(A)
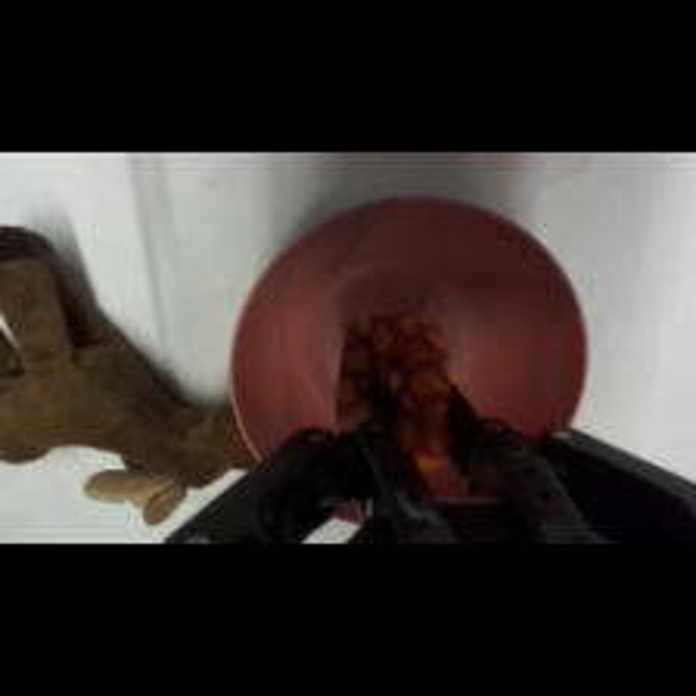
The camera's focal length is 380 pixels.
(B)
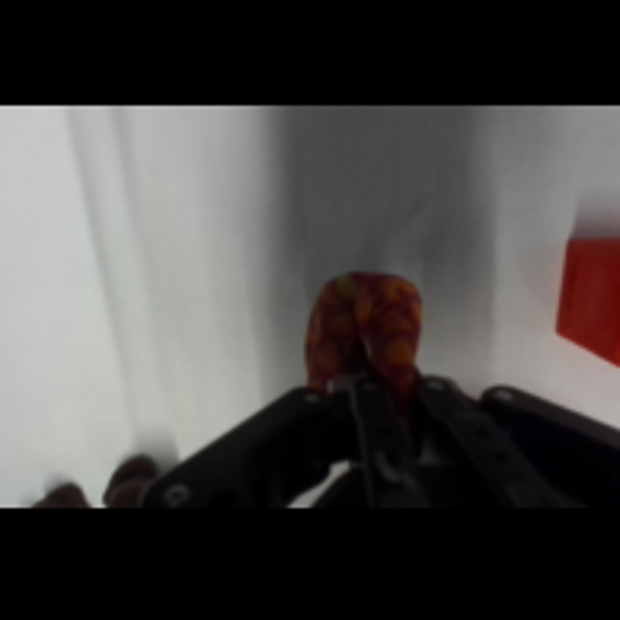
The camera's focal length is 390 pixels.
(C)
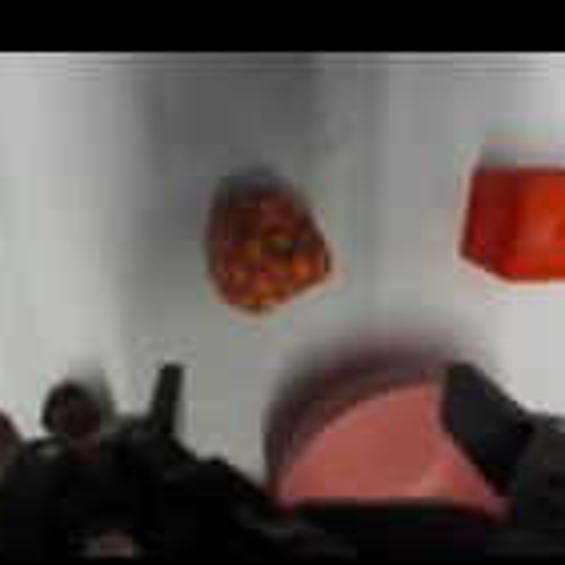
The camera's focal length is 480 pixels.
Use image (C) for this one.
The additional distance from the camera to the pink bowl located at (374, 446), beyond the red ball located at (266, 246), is 104 mm.
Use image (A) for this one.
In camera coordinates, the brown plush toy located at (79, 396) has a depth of 202 mm.
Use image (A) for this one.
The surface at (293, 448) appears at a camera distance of 107 mm.
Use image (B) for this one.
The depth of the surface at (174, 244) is 225 mm.
